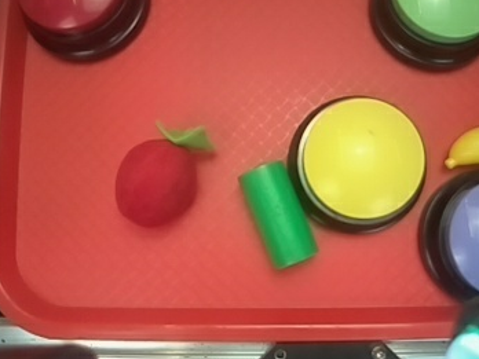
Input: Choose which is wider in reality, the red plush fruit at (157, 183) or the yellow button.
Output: the yellow button
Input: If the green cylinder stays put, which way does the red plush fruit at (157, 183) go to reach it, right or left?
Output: right
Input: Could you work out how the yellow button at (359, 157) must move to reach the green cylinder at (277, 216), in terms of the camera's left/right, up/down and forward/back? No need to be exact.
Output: 2 inches to the left, then 1 inch down, then 0 inches forward
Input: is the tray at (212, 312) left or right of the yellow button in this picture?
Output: left
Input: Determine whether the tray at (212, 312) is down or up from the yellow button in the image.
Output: down
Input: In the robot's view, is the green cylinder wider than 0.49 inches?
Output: yes
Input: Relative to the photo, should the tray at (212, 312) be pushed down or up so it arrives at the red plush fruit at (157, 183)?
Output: up
